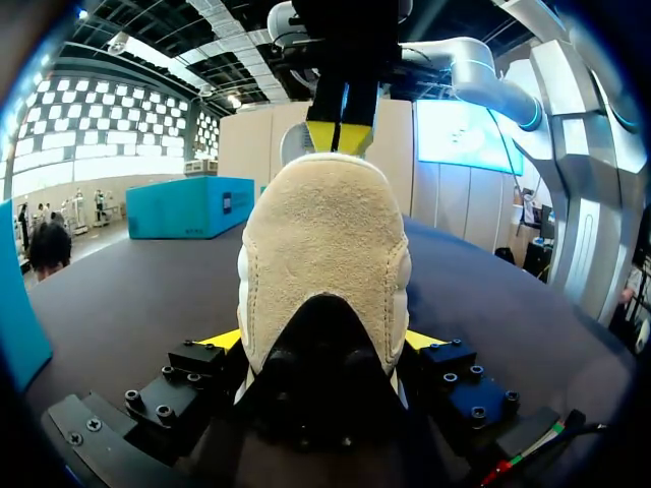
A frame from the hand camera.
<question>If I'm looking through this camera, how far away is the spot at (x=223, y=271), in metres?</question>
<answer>0.272 metres</answer>
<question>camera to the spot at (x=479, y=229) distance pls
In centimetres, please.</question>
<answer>220.8 centimetres</answer>
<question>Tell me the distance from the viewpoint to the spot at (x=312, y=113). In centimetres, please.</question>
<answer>12.0 centimetres</answer>
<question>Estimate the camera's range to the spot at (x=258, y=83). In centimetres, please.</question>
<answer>437.2 centimetres</answer>
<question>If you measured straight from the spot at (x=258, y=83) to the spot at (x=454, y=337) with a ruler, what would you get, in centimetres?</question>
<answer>648.9 centimetres</answer>
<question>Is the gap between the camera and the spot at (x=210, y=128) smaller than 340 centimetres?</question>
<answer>no</answer>
